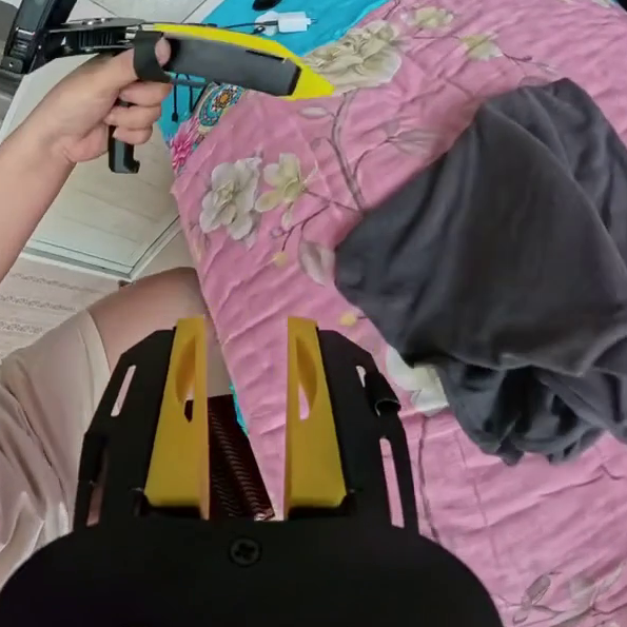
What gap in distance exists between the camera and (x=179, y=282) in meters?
0.42

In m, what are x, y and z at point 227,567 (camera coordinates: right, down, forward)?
(-0.012, 0.044, 0.038)

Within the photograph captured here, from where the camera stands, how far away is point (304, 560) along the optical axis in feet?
0.14

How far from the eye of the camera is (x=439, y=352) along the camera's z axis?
238mm

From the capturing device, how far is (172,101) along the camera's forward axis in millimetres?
488

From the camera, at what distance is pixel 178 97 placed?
1.573 feet

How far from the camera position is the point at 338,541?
0.152 feet

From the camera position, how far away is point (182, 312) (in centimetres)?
39.7

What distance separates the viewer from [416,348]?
24.8 cm

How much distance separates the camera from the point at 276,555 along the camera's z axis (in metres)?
0.04

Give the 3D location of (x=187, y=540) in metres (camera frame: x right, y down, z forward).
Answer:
(-0.021, 0.041, 0.040)
